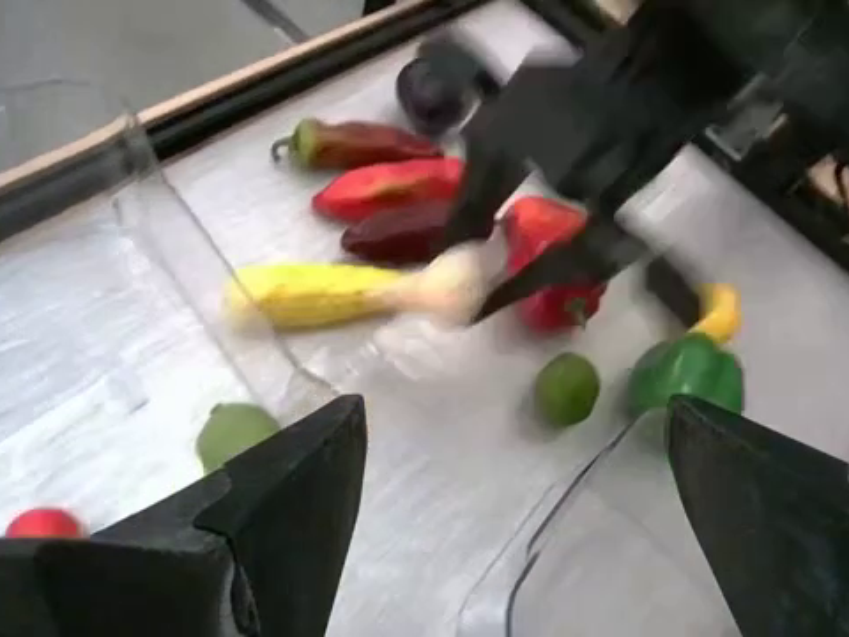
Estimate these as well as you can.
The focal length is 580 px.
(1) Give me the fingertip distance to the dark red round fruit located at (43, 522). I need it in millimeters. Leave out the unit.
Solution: 296
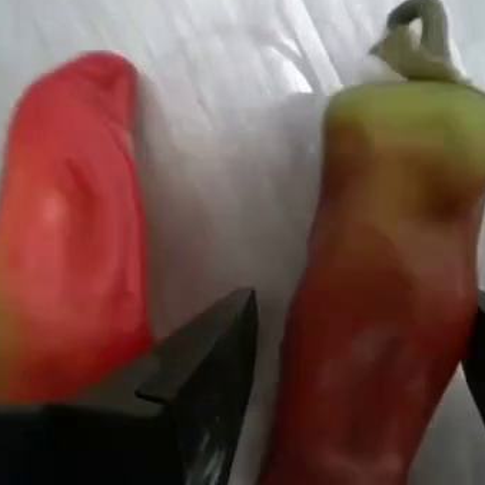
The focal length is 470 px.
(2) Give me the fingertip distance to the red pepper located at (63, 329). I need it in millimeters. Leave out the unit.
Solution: 61
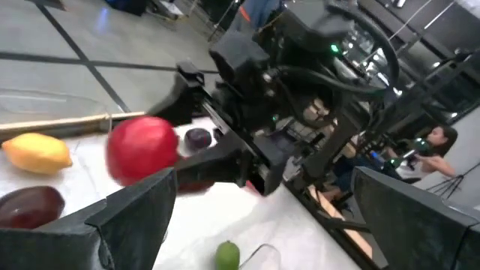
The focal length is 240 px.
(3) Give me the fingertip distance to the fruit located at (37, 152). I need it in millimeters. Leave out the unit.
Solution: 357
